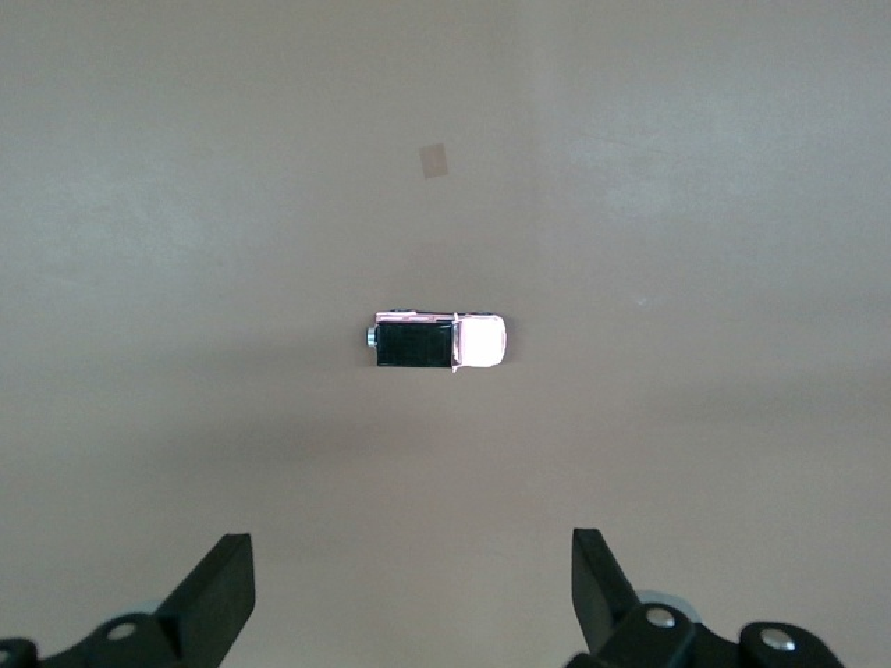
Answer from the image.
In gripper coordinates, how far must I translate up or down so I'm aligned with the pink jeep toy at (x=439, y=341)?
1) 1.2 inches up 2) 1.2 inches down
1
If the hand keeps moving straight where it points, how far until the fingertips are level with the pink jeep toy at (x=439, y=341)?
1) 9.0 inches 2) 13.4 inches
2
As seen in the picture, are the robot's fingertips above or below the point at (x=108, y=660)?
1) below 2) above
2
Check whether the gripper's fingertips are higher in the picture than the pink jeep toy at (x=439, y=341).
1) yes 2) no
2
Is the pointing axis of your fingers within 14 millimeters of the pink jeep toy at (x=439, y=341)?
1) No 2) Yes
1
